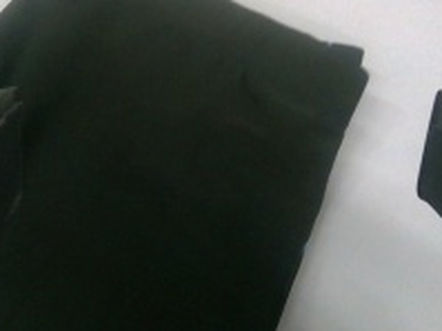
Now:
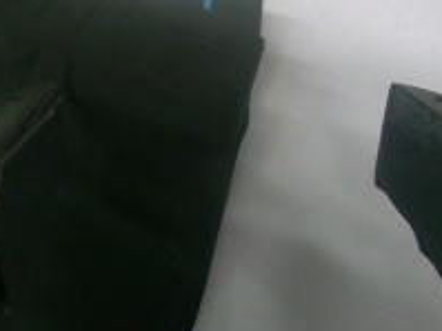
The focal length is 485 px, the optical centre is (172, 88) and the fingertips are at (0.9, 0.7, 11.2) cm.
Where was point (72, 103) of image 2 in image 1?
[243, 93]
